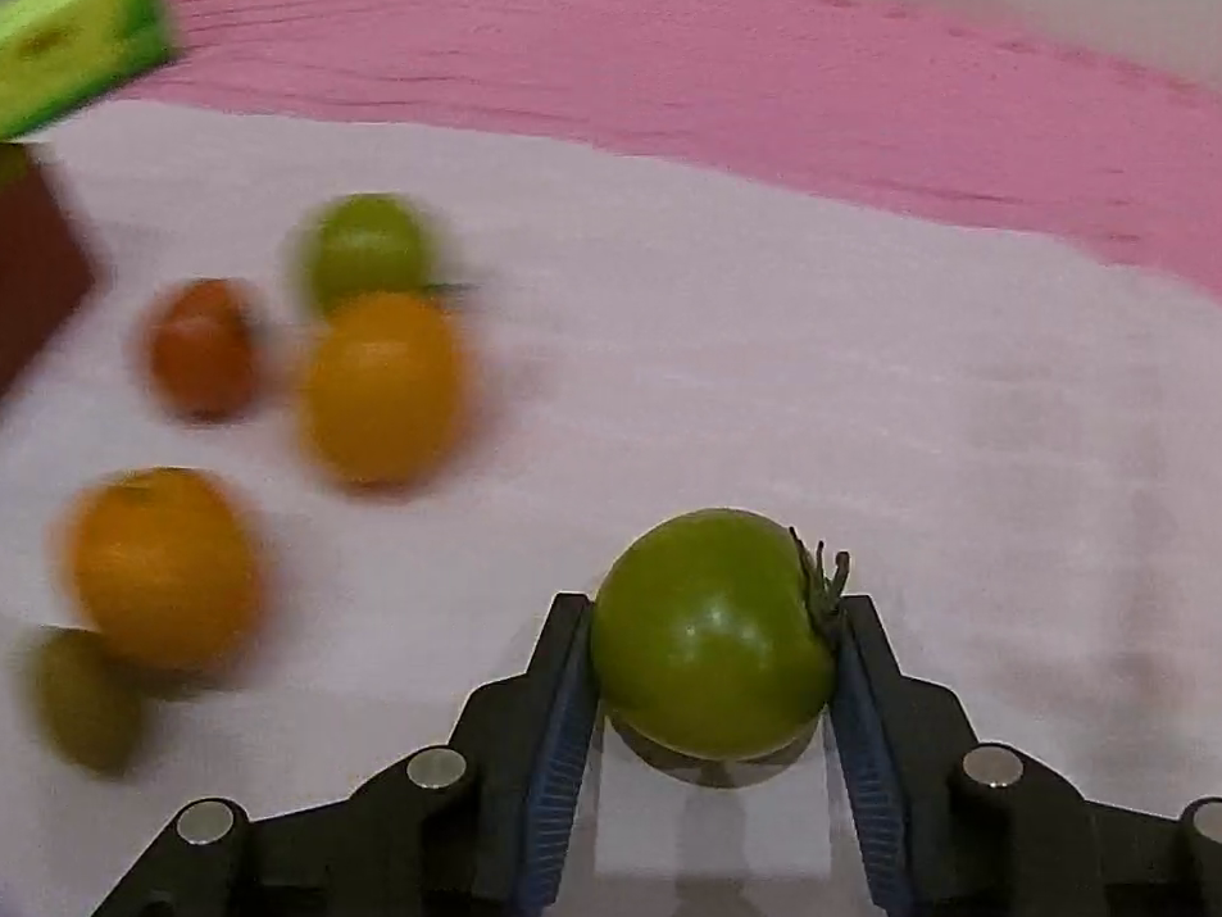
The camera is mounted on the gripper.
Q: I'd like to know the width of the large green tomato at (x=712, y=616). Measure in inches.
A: 1.2 inches
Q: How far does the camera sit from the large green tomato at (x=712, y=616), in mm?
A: 93 millimetres
